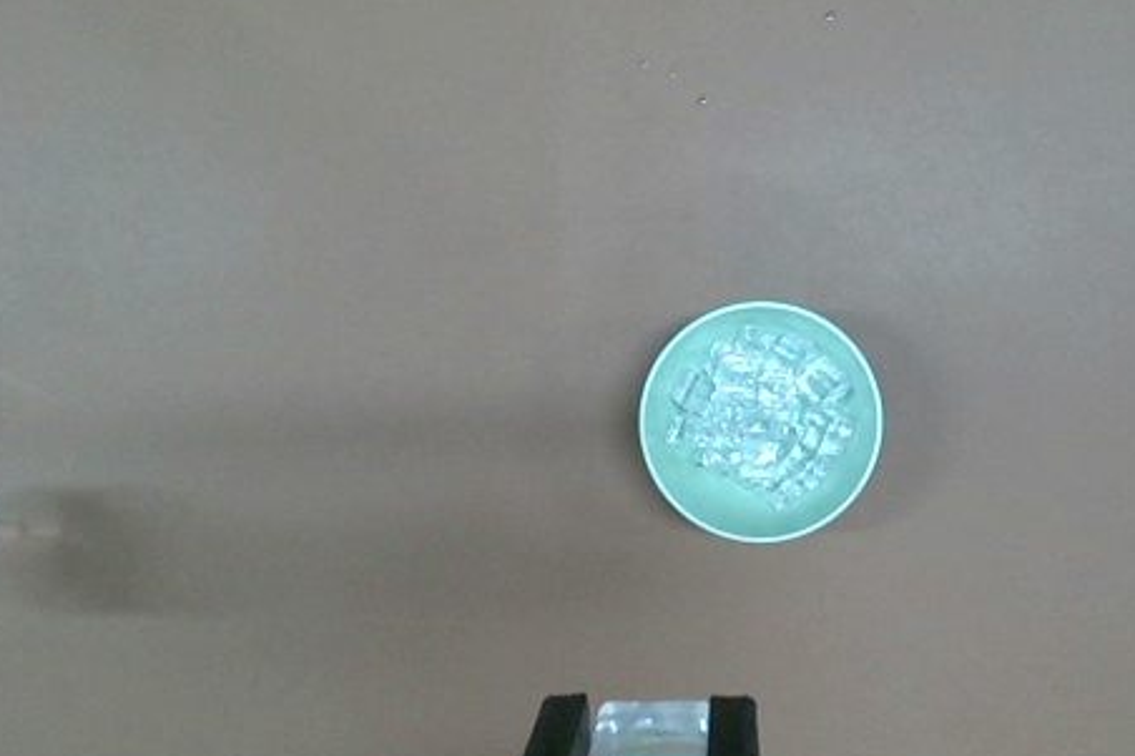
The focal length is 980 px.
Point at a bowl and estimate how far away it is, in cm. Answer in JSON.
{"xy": [731, 511], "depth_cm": 56.9}
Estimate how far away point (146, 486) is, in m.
0.608
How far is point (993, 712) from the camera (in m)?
0.607
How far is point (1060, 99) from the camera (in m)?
0.566
